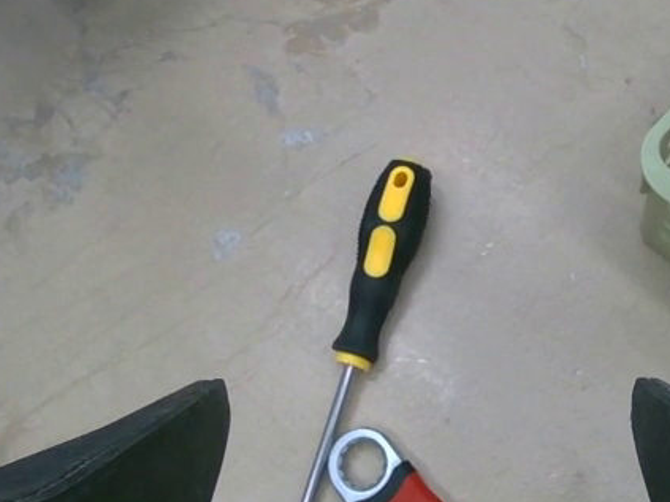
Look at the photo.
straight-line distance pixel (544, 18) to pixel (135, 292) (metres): 0.267
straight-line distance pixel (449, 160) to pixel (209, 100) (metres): 0.148
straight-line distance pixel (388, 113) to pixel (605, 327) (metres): 0.162
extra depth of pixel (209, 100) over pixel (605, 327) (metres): 0.108
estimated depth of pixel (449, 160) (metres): 0.354
